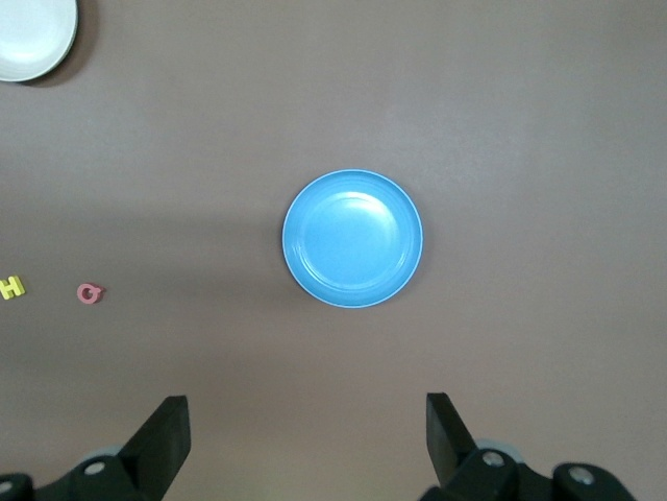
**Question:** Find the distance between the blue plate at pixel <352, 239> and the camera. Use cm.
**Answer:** about 59 cm

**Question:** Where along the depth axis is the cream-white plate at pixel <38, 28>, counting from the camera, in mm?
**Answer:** about 560 mm

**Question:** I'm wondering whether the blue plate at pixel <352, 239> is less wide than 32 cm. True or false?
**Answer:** true

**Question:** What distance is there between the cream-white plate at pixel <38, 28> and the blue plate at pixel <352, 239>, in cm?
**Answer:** about 53 cm

